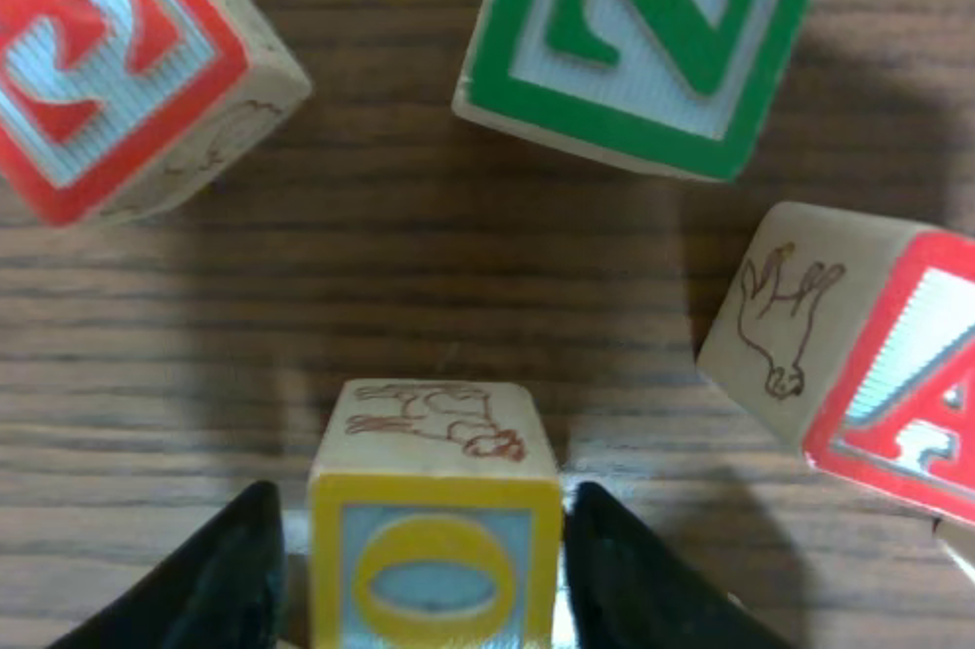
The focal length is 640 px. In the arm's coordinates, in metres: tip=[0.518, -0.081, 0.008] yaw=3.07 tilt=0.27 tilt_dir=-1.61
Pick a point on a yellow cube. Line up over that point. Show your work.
Yellow cube: pixel (434, 479)
Where the gripper would land: (412, 522)
Gap right in the picture ≈ 0.003 m
Gap up in the picture ≈ 0.017 m
Picture right, in the arm's axes = (cos(yaw), sin(yaw)) = (cos(3.07), sin(3.07)) = (-0.997, 0.072)
Picture up, in the arm's axes = (-sin(yaw), cos(yaw)) = (-0.072, -0.997)
Move = gap right × picture right + gap up × picture up = 0.003 × (-0.997, 0.072) + 0.017 × (-0.072, -0.997) = (-0.004, -0.017) m
New position = tip + move = (0.518, -0.081) + (-0.004, -0.017) = (0.514, -0.098) m
Distance to move = √((-0.004)² + (-0.017)²) = 0.017 m
Lined up already (within 0.02 m)? 0.017 < 0.02, so yes
